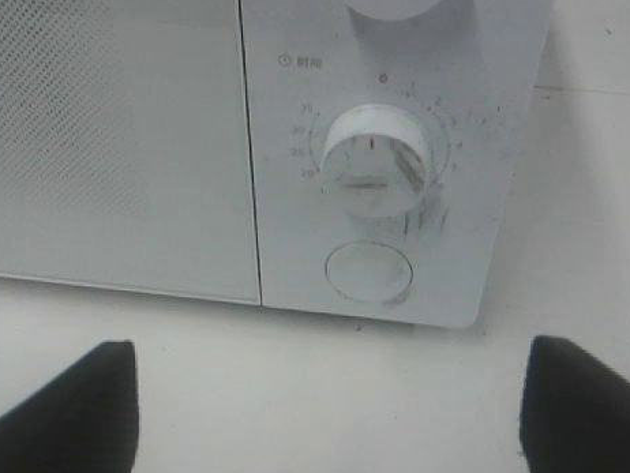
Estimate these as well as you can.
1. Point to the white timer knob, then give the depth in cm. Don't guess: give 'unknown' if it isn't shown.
(372, 169), 22cm
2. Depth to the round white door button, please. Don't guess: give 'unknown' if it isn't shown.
The camera is 28cm from the round white door button.
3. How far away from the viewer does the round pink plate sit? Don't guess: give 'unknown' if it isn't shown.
unknown
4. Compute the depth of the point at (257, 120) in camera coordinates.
Its depth is about 24cm.
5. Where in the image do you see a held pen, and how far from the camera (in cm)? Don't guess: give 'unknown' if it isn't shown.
unknown
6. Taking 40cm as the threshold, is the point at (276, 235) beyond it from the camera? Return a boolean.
False
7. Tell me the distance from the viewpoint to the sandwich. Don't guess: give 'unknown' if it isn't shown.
unknown
